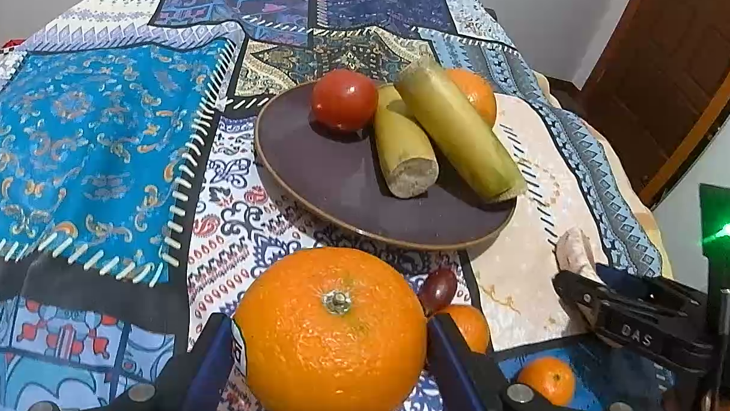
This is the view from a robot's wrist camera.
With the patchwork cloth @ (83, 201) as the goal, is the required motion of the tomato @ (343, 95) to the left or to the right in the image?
Left.
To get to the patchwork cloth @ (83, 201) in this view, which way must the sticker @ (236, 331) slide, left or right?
Left.
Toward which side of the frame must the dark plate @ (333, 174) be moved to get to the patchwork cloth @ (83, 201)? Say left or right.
Left.
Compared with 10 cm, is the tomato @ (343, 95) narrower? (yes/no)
Yes.
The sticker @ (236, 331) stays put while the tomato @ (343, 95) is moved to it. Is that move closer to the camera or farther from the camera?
Closer.
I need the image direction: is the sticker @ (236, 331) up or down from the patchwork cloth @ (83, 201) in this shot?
Down.
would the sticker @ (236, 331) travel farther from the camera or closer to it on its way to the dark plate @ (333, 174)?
Farther.
